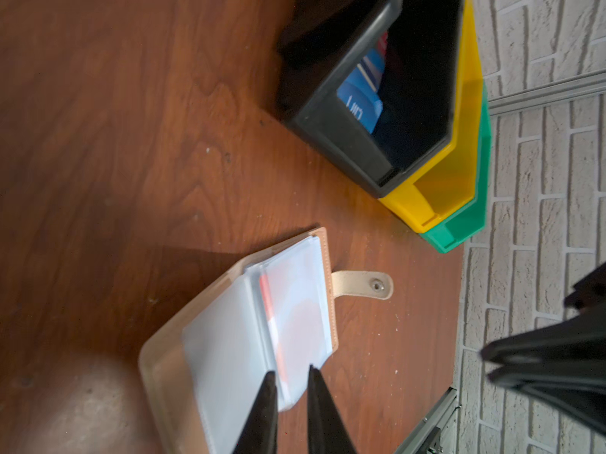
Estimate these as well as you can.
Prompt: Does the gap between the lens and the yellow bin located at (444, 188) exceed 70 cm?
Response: Nope.

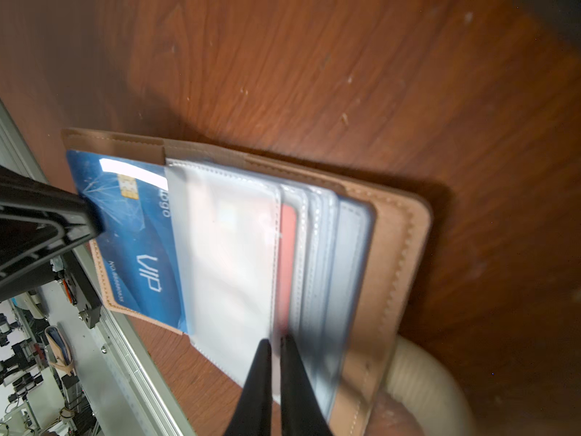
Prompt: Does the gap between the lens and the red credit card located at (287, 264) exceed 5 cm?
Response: Yep.

